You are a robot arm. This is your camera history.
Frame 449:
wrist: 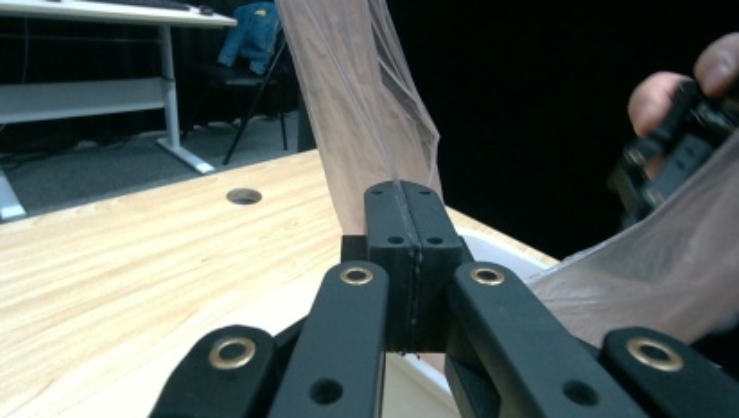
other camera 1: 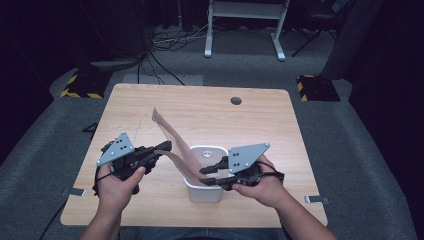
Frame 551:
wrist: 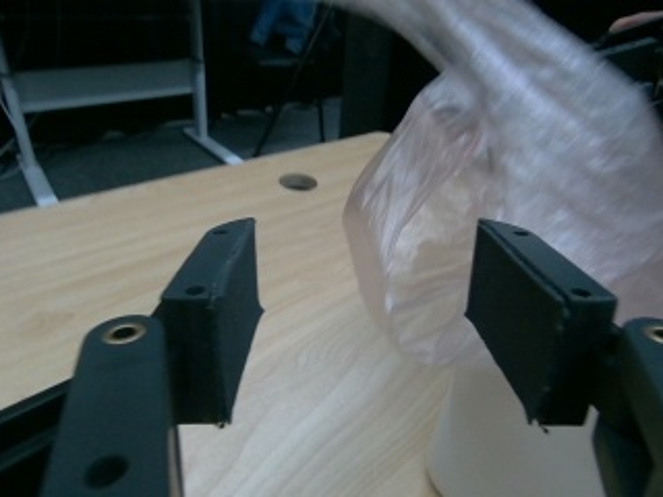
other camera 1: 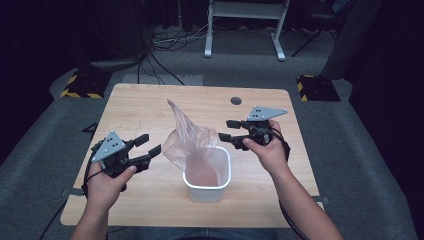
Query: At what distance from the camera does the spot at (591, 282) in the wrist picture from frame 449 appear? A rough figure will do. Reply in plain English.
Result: The distance between the lens and the spot at (591, 282) in the wrist picture from frame 449 is 16 centimetres.
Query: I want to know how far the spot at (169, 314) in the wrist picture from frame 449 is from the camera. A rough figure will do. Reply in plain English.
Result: The distance from the camera to the spot at (169, 314) in the wrist picture from frame 449 is 35 centimetres.
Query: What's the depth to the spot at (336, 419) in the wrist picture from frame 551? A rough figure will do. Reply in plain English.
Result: As far as I can tell, the spot at (336, 419) in the wrist picture from frame 551 is 30 centimetres from the camera.
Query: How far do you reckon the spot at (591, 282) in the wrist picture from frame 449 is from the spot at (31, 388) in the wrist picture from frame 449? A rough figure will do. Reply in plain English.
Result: The 3D distance between the spot at (591, 282) in the wrist picture from frame 449 and the spot at (31, 388) in the wrist picture from frame 449 comes to 37 centimetres.
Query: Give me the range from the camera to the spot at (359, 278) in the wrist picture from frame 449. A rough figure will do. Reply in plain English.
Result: As far as I can tell, the spot at (359, 278) in the wrist picture from frame 449 is 8 centimetres from the camera.
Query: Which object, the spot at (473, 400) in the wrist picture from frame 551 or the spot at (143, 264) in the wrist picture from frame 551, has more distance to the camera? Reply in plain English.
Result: Looking at the spot at (473, 400) in the wrist picture from frame 551 and the spot at (143, 264) in the wrist picture from frame 551, the one further back is the spot at (143, 264) in the wrist picture from frame 551.
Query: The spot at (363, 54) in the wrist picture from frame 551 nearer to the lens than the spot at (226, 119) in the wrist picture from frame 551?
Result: yes
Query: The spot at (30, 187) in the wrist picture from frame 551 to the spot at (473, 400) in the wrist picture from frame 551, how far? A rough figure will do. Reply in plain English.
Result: From the spot at (30, 187) in the wrist picture from frame 551 to the spot at (473, 400) in the wrist picture from frame 551 it is 196 centimetres.
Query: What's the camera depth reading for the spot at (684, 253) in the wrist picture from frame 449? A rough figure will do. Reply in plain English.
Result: From where the picture was taken, the spot at (684, 253) in the wrist picture from frame 449 is about 14 centimetres away.
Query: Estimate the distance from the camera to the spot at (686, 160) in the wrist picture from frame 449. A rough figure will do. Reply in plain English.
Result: The distance between the lens and the spot at (686, 160) in the wrist picture from frame 449 is 18 centimetres.
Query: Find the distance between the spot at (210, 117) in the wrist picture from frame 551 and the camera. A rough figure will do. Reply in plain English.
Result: The spot at (210, 117) in the wrist picture from frame 551 has a depth from the camera of 244 centimetres.
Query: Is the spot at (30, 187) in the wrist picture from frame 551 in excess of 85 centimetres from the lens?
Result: yes
